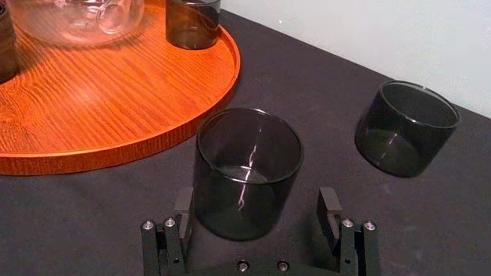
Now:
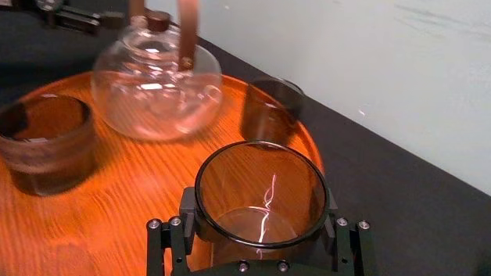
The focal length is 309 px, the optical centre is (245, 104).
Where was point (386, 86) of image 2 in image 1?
out of view
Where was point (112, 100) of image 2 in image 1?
[30, 6]
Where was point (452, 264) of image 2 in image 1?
[344, 116]
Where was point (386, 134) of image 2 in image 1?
[303, 38]
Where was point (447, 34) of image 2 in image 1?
out of view
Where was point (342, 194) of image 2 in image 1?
[260, 78]
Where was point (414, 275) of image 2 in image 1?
[314, 124]
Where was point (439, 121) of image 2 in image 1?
[343, 18]
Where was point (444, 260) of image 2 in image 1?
[339, 114]
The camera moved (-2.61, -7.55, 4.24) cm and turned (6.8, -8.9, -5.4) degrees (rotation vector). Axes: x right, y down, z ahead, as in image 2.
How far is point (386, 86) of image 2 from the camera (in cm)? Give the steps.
Match in image 1: out of view, so can't triangulate
Depth by eye ≈ 40.9 cm
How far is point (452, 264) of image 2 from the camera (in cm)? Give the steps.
Match in image 1: (344, 116)
Lens distortion: small
With the camera's turn undone = (344, 116) rotated by (-6.8, 8.9, 5.4) degrees = (398, 168)
Shift in y = 168 - 264 = -96 px
Pixels from centre = 168 - 104 = 64 px
Depth = (focal length * move down - pixels from centre * move ahead) / shift = (309 * (-7.55) - 64 * 4.24) / (-96) = (-2332.95 - 271.36) / (-96) = -2604.31 / (-96) = 27.1 cm
